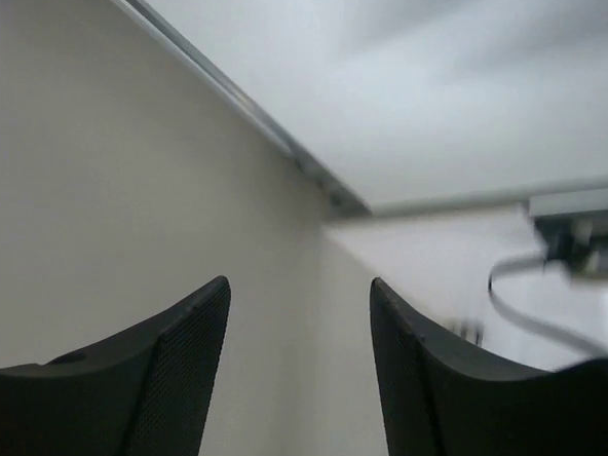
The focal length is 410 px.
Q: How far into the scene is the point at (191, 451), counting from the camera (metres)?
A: approximately 0.100 m
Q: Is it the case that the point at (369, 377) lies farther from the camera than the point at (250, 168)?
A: yes
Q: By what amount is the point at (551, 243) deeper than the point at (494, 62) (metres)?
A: approximately 0.110 m
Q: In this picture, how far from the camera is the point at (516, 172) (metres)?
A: approximately 0.253 m
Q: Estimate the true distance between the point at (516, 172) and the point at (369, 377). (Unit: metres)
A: approximately 0.285 m
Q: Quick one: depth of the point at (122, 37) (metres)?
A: approximately 0.262 m
